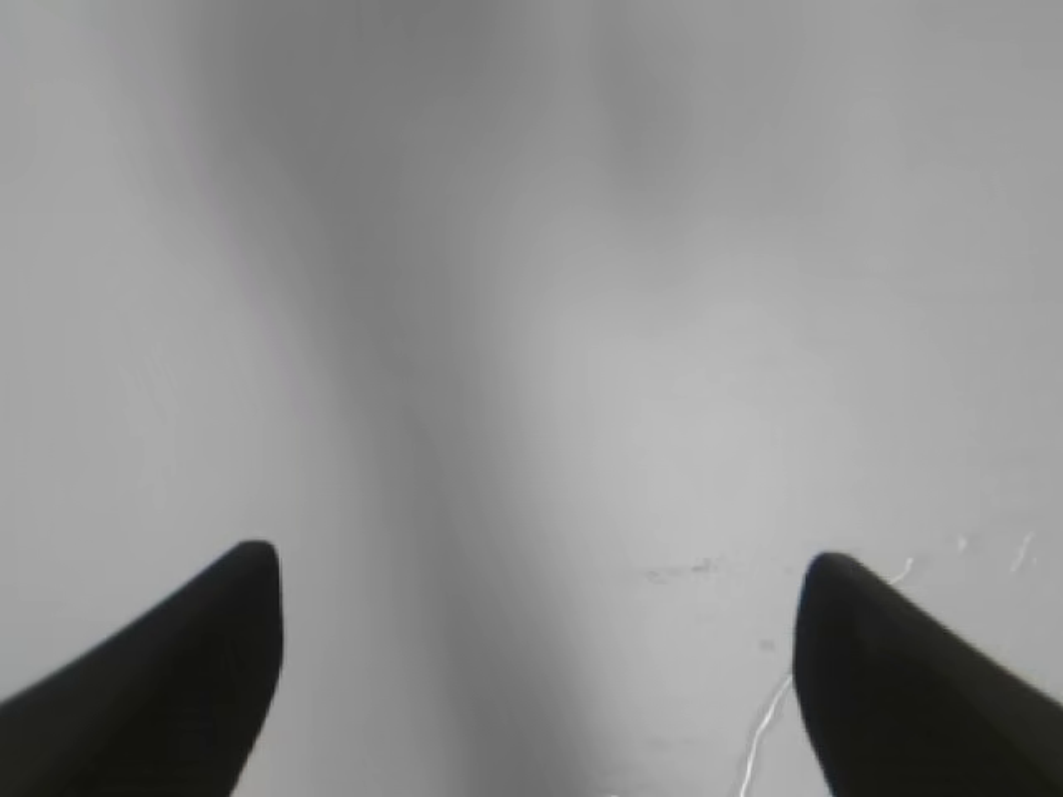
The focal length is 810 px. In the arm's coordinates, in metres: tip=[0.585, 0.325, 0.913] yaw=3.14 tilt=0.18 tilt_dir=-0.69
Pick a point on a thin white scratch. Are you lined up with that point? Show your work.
Thin white scratch: pixel (768, 723)
Where the gripper would land: (598, 379)
Offset right in the picture ≈ 0.055 m
Offset up in the picture ≈ -0.109 m
Picture right, in the arm's axes = (cos(yaw), sin(yaw)) = (cos(3.14), sin(3.14)) = (-1.000, 0.002)
Picture up, in the arm's axes = (-sin(yaw), cos(yaw)) = (-0.002, -1.000)
Move = offset right × picture right + offset up × picture up = 0.055 × (-1.000, 0.002) + (-0.109) × (-0.002, -1.000) = (-0.055, 0.109) m
Target = tip + move = (0.585, 0.325) + (-0.055, 0.109) = (0.530, 0.434) m
Distance to move = √((-0.055)² + 0.109²) = 0.122 m
Lined up (within 0.02 m)? 0.122 ≥ 0.02, so no
